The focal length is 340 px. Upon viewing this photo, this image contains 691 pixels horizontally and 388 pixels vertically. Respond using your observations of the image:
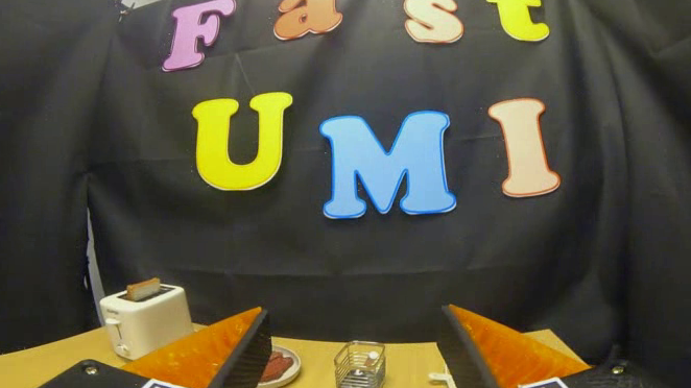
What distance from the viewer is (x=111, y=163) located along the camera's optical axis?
984 mm

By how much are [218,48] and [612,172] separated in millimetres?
1243

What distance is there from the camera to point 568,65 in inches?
30.75

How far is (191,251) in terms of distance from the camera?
3.018 ft

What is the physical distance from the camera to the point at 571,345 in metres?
0.73

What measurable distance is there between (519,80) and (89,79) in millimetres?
1487

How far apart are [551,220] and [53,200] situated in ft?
5.07

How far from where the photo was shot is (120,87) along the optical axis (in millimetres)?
1000

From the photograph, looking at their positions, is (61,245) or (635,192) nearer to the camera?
(635,192)

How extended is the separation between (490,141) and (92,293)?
1462mm

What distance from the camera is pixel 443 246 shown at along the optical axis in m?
0.82

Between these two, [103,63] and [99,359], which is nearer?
[99,359]

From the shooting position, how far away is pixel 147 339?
54.8 centimetres

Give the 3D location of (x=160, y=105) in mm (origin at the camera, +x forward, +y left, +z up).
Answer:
(964, 604, 322)

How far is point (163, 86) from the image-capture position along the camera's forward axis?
0.97m

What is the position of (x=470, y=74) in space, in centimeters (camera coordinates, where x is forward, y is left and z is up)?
(83.1, -33.8, 36.8)

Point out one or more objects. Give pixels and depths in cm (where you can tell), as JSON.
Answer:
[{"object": "small clear glass cup", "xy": [360, 370]}, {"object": "small plate", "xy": [280, 367], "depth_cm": 54.1}, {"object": "white toaster", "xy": [145, 319], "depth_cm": 55.8}]

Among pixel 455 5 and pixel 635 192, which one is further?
pixel 455 5
